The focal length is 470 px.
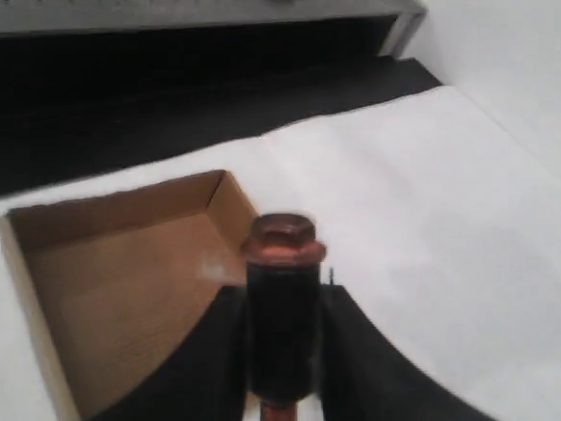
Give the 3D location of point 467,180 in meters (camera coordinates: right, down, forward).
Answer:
(0.164, -0.027, 0.421)

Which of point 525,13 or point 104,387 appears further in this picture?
point 525,13

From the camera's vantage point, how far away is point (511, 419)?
0.33 m

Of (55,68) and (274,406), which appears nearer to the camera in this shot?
(274,406)

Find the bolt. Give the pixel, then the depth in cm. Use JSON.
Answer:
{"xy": [283, 240], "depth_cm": 10.3}

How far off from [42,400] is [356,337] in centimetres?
20.1

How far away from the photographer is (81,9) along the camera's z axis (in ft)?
1.18

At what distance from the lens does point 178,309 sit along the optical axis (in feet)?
0.91

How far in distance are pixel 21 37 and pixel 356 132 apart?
0.26 meters

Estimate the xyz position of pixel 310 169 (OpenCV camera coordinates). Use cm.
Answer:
(2.3, -3.2, 36.4)

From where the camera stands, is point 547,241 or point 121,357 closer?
point 121,357

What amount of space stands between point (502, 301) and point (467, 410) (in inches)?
13.29

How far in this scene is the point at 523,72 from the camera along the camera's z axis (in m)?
0.52

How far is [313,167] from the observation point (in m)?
0.37

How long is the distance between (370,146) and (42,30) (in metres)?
0.26

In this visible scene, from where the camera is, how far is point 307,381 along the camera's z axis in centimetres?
10.8

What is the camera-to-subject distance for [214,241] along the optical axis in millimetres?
310

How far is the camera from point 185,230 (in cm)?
30.6
